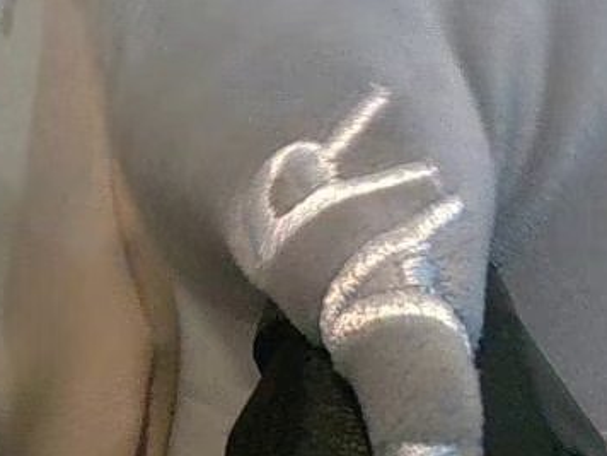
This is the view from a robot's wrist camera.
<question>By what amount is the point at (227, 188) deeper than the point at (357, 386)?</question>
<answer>0.8 inches</answer>
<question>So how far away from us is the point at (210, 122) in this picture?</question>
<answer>3.8 inches</answer>
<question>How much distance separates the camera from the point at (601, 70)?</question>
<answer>4.5 inches</answer>
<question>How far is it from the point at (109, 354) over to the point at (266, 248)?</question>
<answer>10.5 inches</answer>
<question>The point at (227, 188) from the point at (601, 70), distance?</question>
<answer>2.7 inches</answer>
